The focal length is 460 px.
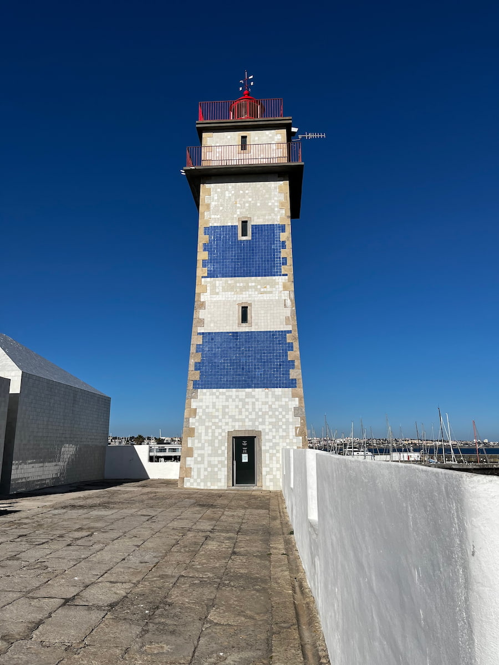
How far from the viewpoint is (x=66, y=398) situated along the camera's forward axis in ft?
49.9

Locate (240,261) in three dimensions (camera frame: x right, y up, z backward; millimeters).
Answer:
(-276, 2268, -14719)

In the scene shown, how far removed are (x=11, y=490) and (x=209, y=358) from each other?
6.38 m

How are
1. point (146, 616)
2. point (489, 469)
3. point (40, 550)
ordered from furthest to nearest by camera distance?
1. point (489, 469)
2. point (40, 550)
3. point (146, 616)

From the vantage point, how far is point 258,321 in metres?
14.1

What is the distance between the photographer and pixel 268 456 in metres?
13.4

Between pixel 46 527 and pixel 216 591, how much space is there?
4.30 metres

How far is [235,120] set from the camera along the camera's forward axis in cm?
1588

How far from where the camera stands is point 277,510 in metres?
9.42

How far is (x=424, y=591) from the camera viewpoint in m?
1.28

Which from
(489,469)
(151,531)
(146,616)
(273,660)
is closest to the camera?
(273,660)

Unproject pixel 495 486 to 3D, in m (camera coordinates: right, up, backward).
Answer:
(0.52, -0.32, -0.96)

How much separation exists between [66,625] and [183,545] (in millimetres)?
2865

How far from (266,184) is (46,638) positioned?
14.2 meters

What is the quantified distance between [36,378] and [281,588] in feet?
36.5

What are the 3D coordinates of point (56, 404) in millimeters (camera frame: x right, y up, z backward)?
(-6115, -2296, -14562)

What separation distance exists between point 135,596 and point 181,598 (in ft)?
1.39

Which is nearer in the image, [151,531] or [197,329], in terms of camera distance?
[151,531]

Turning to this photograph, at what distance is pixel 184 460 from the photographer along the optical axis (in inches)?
534

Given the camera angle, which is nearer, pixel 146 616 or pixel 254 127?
pixel 146 616

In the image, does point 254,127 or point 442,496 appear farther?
point 254,127

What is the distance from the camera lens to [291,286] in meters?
14.3

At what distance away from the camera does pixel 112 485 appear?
601 inches
